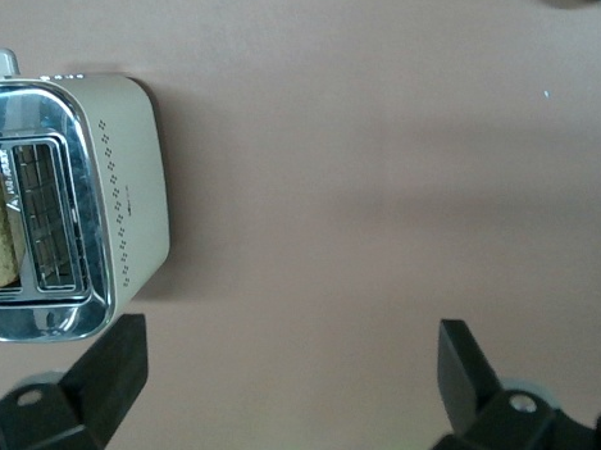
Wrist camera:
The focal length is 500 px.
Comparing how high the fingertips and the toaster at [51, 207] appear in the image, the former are lower.
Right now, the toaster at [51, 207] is 39.6 centimetres from the gripper tips.
